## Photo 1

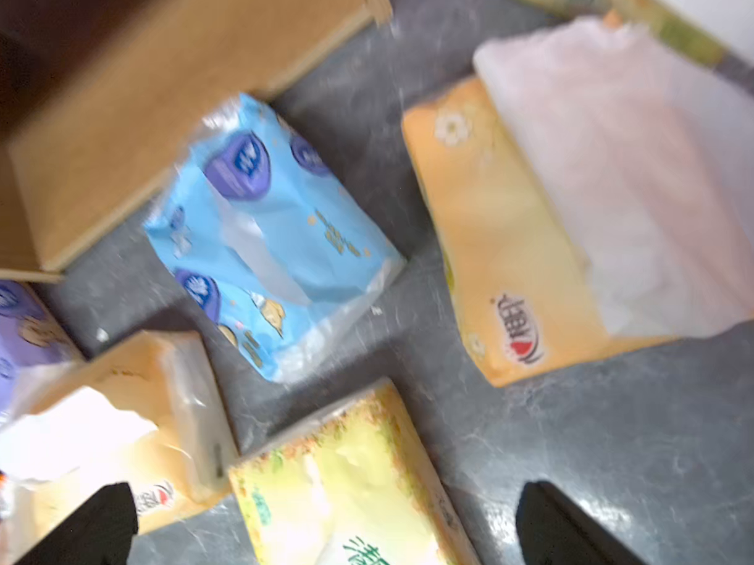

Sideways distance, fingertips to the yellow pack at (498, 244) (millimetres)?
right: 73
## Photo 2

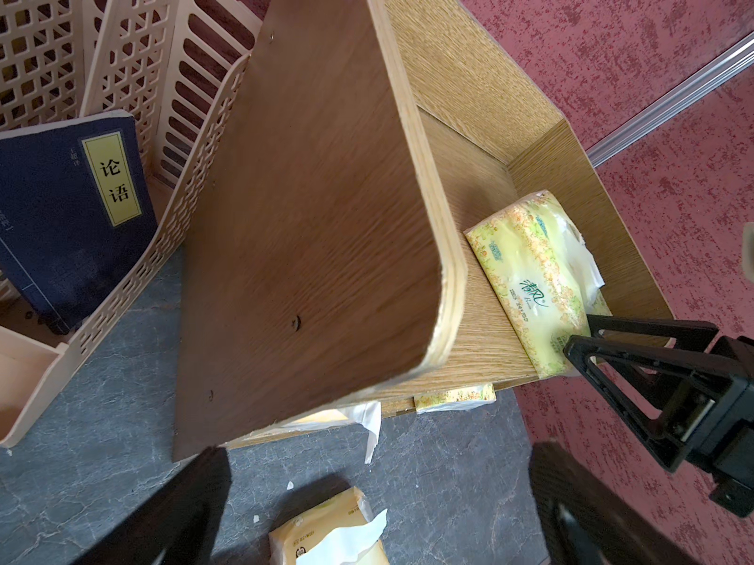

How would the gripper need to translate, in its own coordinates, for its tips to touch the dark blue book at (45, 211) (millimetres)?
left: 282, up: 16, forward: 200
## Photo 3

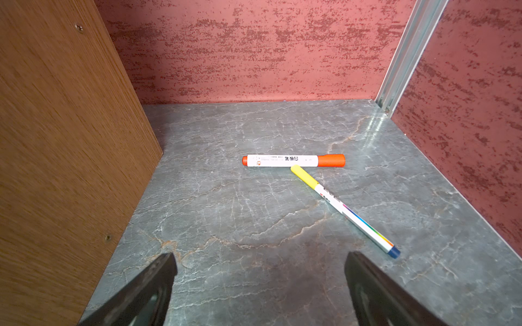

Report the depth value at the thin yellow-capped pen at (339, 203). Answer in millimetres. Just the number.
213
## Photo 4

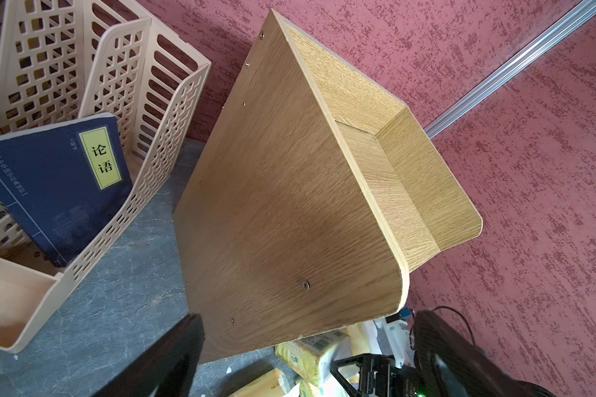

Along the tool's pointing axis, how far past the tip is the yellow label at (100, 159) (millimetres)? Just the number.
241
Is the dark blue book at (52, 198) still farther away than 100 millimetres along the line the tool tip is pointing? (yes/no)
yes
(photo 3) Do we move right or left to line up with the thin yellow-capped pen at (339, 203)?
right
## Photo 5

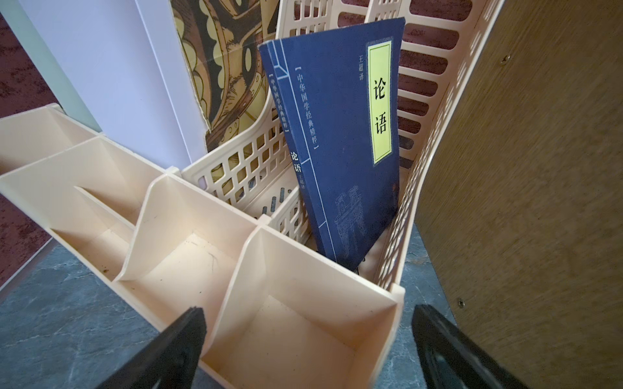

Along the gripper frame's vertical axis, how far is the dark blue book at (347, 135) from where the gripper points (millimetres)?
up: 48
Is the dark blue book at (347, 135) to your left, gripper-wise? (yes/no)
no
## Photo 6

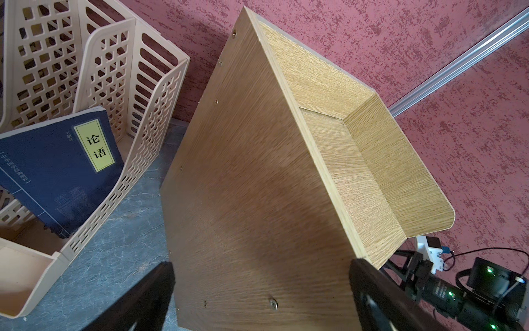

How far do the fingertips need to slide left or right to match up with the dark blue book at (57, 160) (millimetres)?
left: 289
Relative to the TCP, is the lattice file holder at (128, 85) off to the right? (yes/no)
no
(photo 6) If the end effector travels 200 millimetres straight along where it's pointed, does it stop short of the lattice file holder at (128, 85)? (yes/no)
yes
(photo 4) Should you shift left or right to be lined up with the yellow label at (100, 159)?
left
